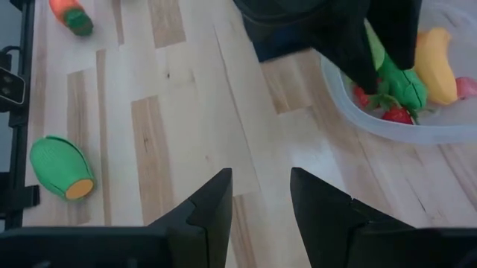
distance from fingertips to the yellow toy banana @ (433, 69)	262 millimeters
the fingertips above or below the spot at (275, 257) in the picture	above
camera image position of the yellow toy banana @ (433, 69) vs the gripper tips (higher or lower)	higher
